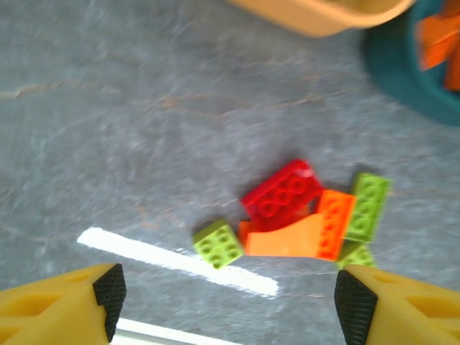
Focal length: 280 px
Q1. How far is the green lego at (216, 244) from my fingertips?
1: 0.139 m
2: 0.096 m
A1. 1

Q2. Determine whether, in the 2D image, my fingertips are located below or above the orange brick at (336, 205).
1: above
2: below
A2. 2

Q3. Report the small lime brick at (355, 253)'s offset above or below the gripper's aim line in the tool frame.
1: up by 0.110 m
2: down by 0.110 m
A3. 2

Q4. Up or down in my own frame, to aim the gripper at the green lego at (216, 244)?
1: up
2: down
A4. 2

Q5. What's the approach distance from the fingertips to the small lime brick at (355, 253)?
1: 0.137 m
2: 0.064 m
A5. 1

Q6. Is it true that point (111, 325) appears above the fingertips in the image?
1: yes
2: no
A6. 2

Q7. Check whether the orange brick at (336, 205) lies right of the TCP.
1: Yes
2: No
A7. 1

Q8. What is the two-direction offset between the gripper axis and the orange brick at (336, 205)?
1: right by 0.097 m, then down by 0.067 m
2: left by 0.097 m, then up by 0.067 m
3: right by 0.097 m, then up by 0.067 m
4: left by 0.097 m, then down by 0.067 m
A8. 1

